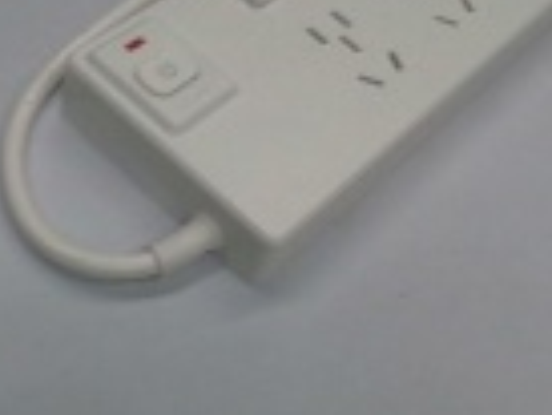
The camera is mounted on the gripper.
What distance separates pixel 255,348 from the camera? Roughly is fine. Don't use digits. twenty-four centimetres
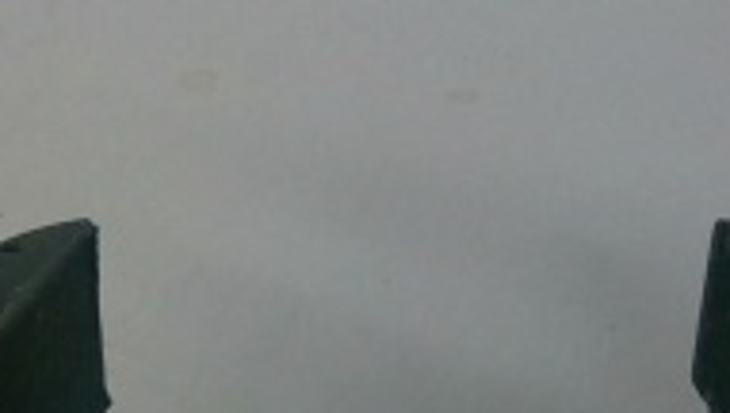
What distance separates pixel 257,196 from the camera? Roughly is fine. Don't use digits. seventeen centimetres
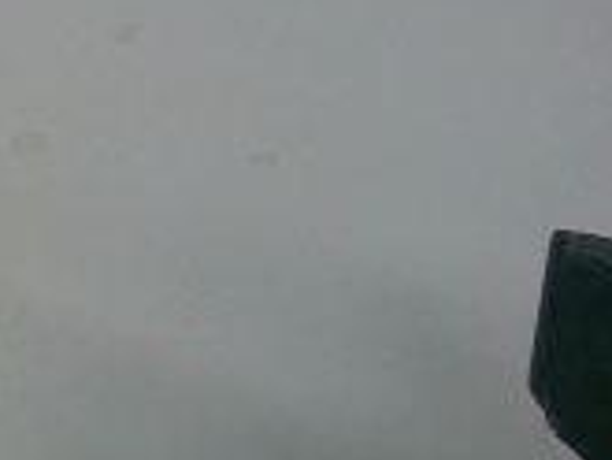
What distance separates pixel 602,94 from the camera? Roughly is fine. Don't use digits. twenty centimetres
